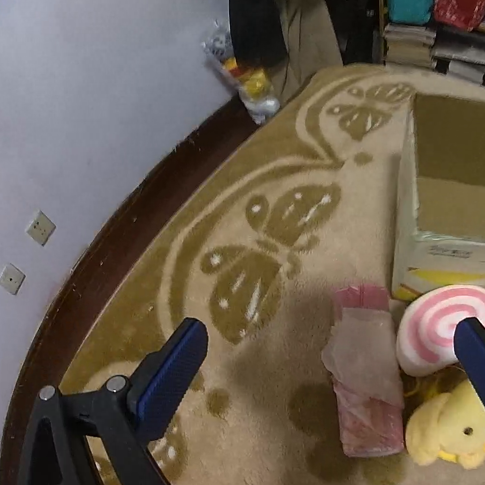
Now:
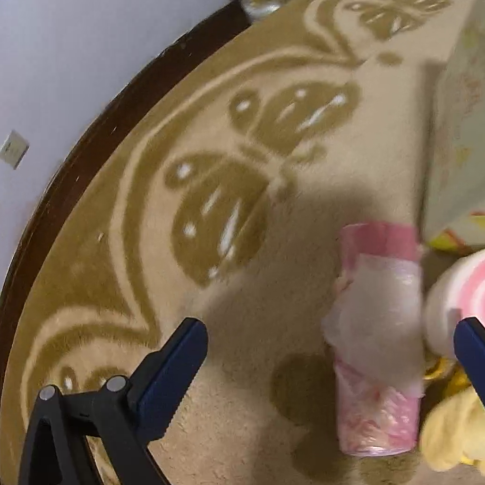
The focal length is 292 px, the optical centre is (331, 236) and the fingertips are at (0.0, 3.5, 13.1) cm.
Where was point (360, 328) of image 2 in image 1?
[348, 357]
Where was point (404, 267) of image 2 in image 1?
[377, 314]
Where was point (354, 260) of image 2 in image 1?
[341, 312]
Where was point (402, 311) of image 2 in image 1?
[379, 344]
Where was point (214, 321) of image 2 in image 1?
[245, 365]
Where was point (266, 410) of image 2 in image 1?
[285, 426]
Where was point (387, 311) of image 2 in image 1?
[367, 344]
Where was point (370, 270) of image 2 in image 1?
[351, 318]
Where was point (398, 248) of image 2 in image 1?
[372, 301]
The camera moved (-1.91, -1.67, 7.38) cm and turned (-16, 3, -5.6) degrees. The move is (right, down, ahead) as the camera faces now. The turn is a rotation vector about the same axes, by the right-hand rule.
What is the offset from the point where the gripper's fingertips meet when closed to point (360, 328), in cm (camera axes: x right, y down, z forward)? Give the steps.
Same point in image 1: (348, 357)
Lens distortion: too large to triangulate
Depth ≈ 13.8 cm
Right of the camera ≈ 1.4 cm
Down from the camera ≈ 4.5 cm
Offset = (right, down, depth) - fingertips = (1.4, 4.5, 13.8) - (0.0, 3.5, 13.1) = (1.4, 1.0, 0.7) cm
Is that point where the fingertips would close? maybe
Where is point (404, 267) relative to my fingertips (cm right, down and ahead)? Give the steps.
Same point in image 1: (377, 314)
Lens distortion: small
Corrected for the turn = (377, 314) rotated by (16, -3, 5.6) degrees = (356, 234)
Disparity in x = 356 - 404 = -48 px
Pixels from centre = 356 - 331 = 25 px
Depth = (focal length × move right - pixels from centre × move ahead) / disparity = (292 × (-1.91) - 25 × 7.38) / (-48) = (-557.72 - 184.5) / (-48) = -742.22 / (-48) = 15.5 cm
Right of the camera = (x - centre x) × depth / focal length = (404 - 331) × 15.5 / 292 = 3.9 cm
Down from the camera = (y - centre y) × depth / focal length = (267 - 236) × 15.5 / 292 = 1.6 cm
Offset = (right, down, depth) - fingertips = (3.9, 1.6, 15.5) - (0.0, 3.5, 13.1) = (3.9, -1.9, 2.4) cm
Is that point where the fingertips would close? no
